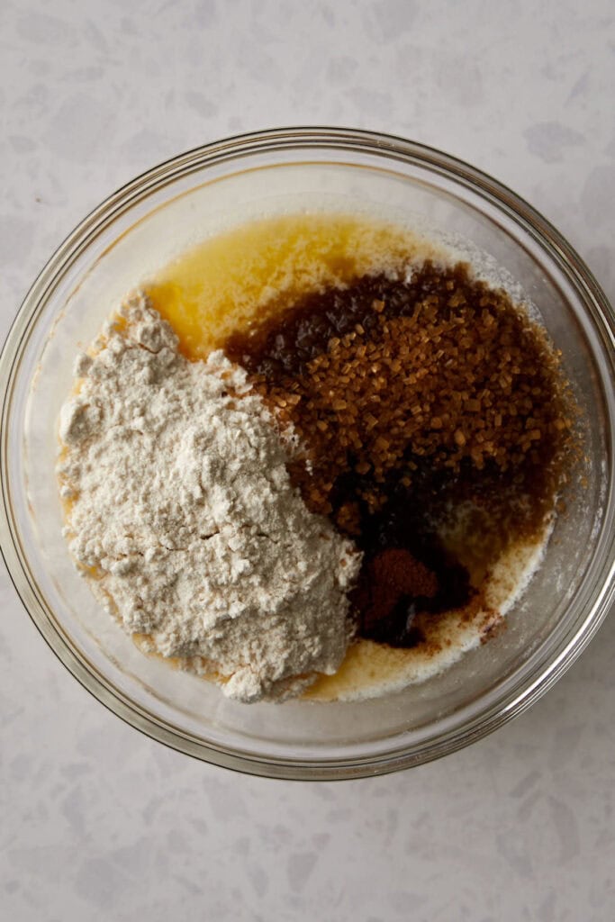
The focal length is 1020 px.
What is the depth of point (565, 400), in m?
0.356
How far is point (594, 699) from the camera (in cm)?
37.7
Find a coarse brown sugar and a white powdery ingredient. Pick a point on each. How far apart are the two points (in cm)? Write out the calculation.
Coarse brown sugar: pixel (416, 406), depth ≈ 33.3 cm
White powdery ingredient: pixel (198, 512), depth ≈ 32.7 cm
Offset across the image ≈ 7.9 cm
Depth offset = 33.3 − 32.7 = 0.6 cm
Distance = √(offset across the image² + depth offset²) = √(7.9² + 0.6²) = 7.9 cm
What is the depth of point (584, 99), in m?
0.370
